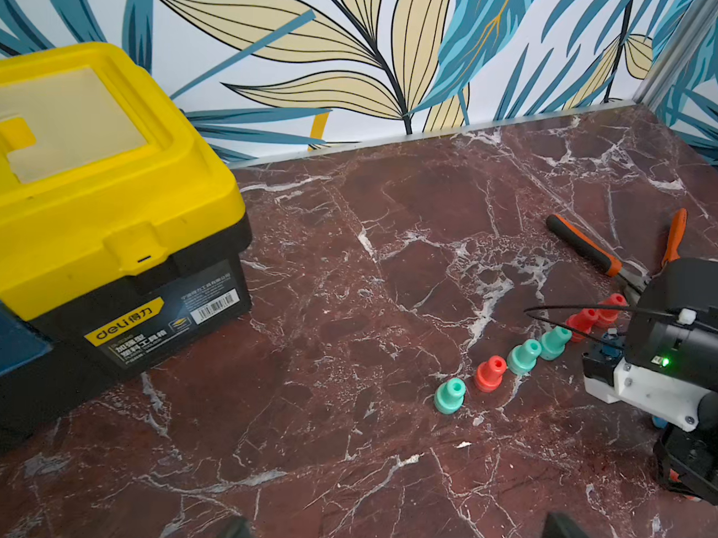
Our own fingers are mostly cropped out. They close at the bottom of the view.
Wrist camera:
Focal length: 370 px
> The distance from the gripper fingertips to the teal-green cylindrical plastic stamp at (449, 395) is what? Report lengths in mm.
Looks like 246 millimetres.
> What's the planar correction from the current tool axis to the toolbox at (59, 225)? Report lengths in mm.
Move 190 millimetres to the left and 38 millimetres up.
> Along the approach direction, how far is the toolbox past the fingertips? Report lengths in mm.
It's 145 millimetres.
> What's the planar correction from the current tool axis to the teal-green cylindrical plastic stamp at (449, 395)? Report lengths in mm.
The in-plane displacement from the gripper axis to the teal-green cylindrical plastic stamp at (449, 395) amounts to 46 millimetres to the right and 122 millimetres down.
